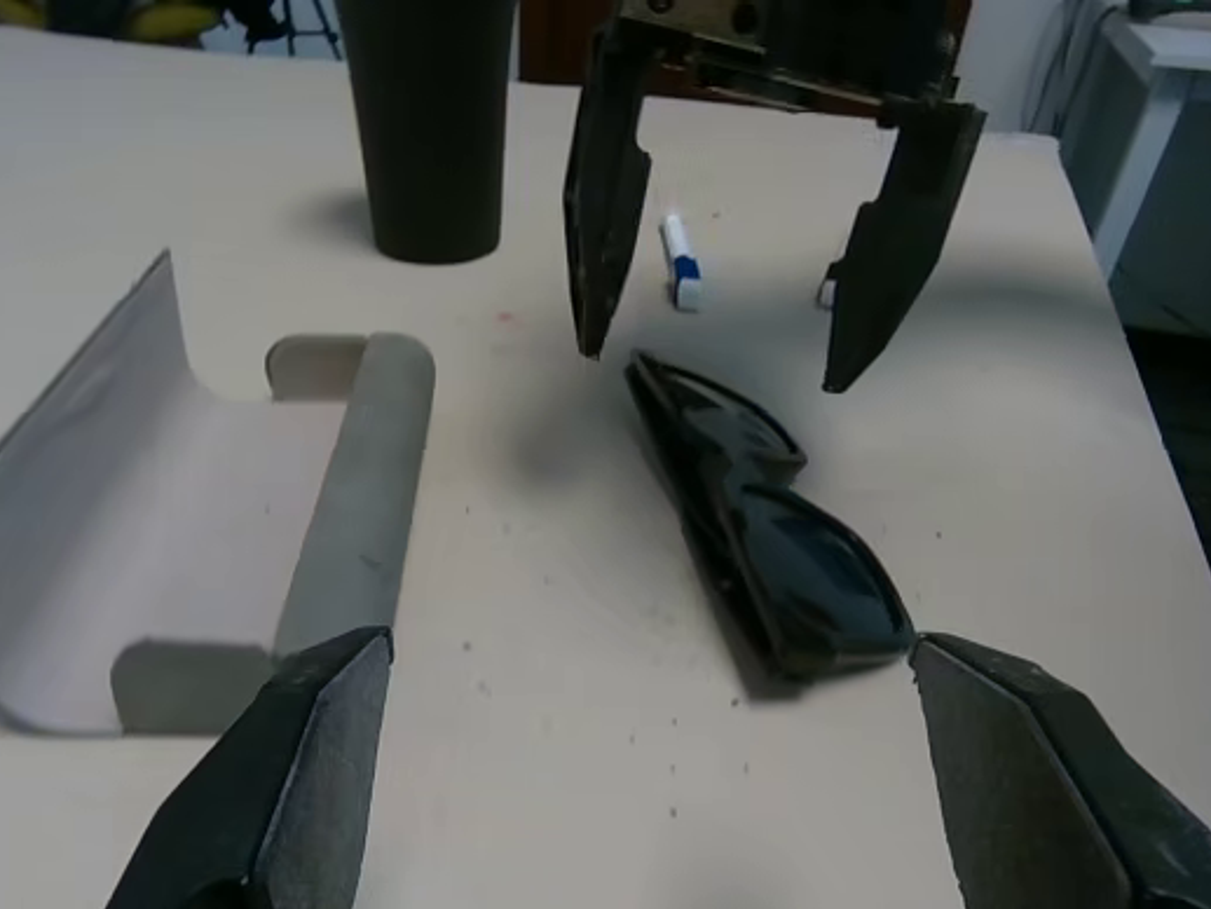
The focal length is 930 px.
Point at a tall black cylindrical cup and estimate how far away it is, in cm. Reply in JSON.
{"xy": [429, 59], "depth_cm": 35.5}
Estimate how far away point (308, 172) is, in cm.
51.7
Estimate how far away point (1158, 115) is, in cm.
134.9
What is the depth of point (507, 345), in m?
0.35
